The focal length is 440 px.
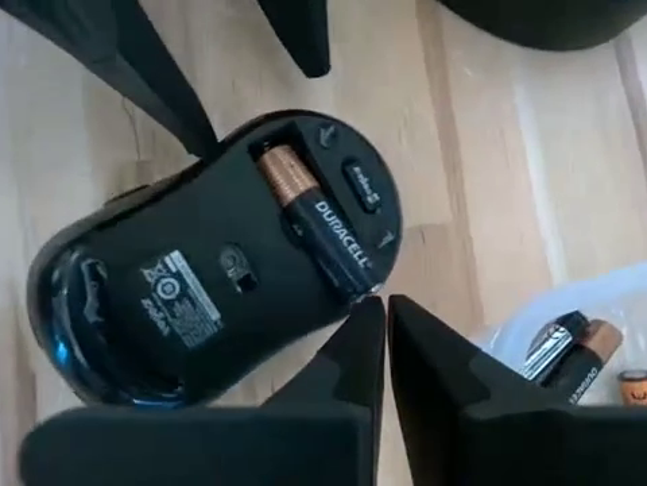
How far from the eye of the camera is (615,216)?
0.601 ft

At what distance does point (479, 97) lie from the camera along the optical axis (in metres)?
0.177

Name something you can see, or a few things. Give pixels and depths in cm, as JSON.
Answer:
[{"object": "mouse", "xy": [209, 270], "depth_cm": 9.9}, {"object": "battery", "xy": [313, 219], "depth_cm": 10.5}]

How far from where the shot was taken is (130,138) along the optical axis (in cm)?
13.9

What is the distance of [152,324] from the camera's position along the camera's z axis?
0.310 feet

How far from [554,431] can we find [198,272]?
0.079 m

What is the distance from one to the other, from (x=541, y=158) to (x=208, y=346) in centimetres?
15.5

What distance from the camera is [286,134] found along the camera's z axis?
0.111 m

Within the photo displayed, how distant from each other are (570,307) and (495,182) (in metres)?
0.059

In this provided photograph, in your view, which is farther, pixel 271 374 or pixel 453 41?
pixel 453 41

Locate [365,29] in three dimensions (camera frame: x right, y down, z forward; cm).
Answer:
(1.7, -8.3, 16.8)

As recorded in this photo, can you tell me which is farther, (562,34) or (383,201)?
(562,34)

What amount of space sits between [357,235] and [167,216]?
4.4 centimetres

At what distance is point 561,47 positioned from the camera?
0.631ft

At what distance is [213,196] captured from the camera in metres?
0.102

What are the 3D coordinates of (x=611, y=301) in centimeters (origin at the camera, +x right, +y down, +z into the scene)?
(12.3, 2.5, 17.8)

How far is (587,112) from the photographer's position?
19.1 centimetres
